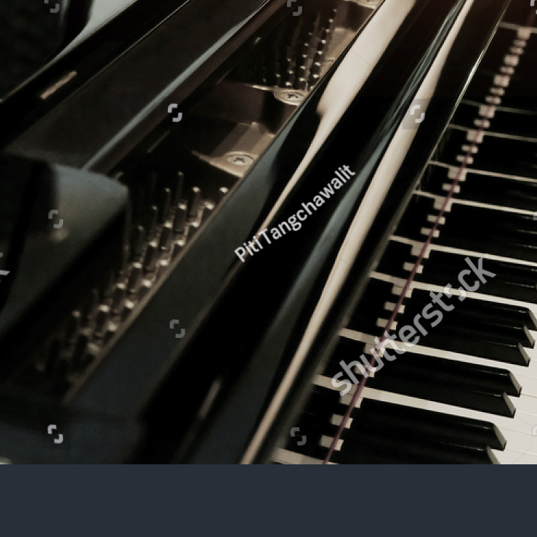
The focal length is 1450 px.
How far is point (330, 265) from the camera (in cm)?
63.9
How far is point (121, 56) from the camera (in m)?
0.744
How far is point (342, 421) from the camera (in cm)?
70.8
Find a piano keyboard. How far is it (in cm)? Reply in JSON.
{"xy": [533, 261], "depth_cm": 84.6}
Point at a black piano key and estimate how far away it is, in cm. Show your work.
Pixel: (429, 373)
Endpoints: (328, 360), (518, 390)
Size in pixels = √((518 − 328)² + (390 − 360)²) = 192 px
True size ≈ 10.0 cm
Distance from the camera = focal length × true size / size in pixels = 1450 × 10.0 / 192 = 75.5 cm
